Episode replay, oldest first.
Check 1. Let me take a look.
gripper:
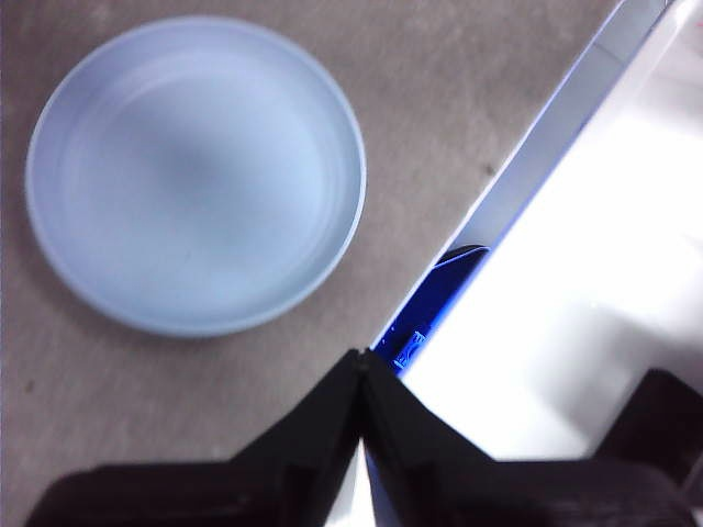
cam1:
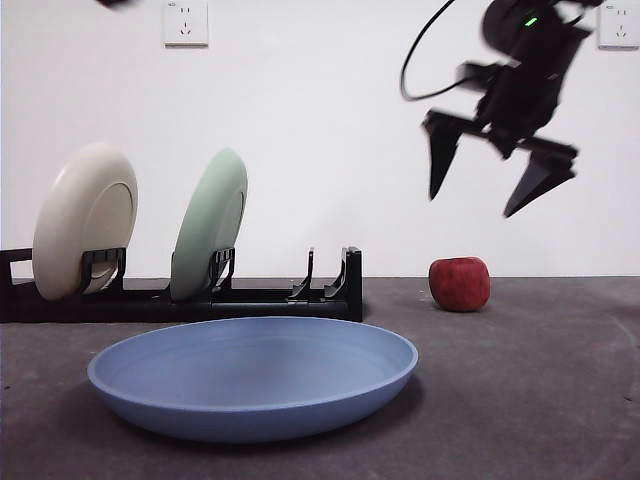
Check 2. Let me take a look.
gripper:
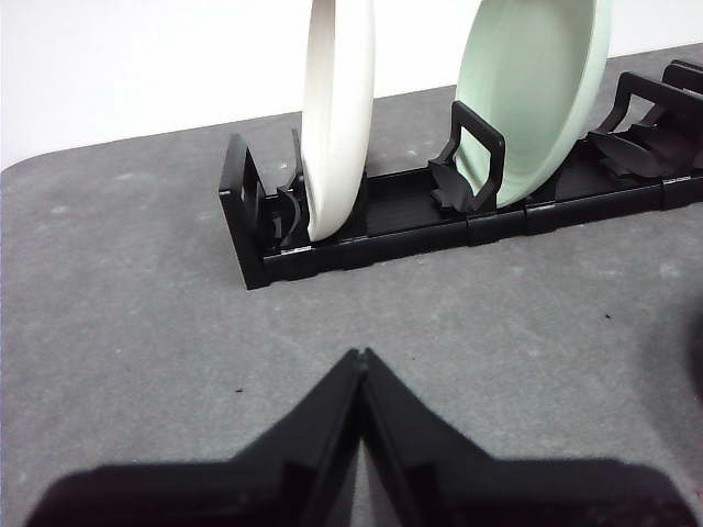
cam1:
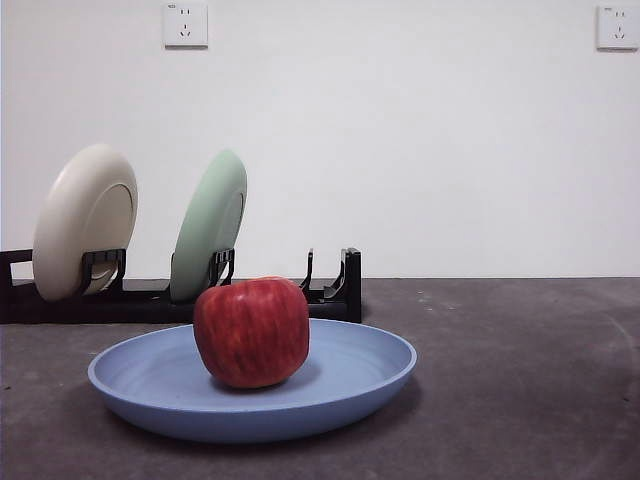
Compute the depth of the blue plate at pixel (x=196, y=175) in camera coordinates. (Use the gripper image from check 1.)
323mm
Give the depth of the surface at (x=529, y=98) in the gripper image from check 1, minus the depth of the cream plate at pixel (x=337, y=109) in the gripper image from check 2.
81mm
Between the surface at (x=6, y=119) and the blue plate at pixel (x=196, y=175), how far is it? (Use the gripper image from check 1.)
130mm
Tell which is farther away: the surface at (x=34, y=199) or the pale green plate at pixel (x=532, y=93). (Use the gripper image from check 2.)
the surface at (x=34, y=199)
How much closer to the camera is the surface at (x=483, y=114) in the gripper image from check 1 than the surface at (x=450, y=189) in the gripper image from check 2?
66mm
